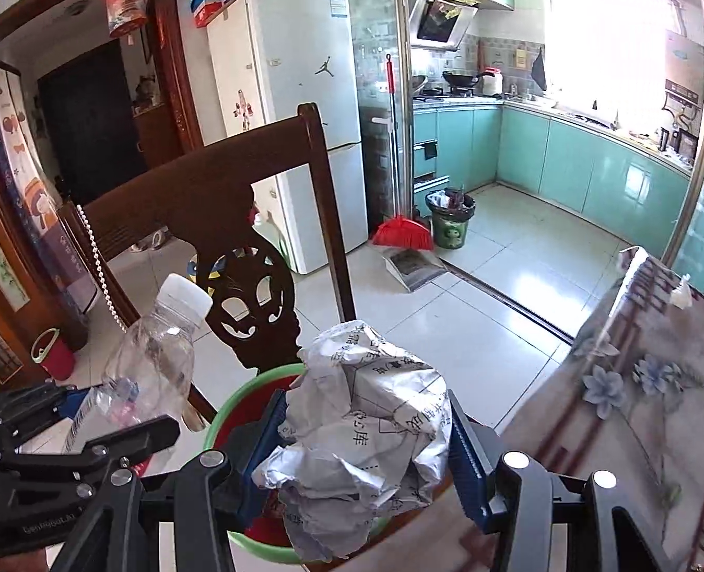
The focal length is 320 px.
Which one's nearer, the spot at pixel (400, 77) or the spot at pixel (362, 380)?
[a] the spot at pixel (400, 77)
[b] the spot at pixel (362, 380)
b
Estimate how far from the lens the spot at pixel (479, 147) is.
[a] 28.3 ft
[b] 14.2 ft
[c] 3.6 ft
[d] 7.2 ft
d
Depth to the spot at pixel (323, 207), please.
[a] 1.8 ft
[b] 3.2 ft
a
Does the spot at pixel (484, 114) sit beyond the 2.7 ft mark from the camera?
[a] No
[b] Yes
b
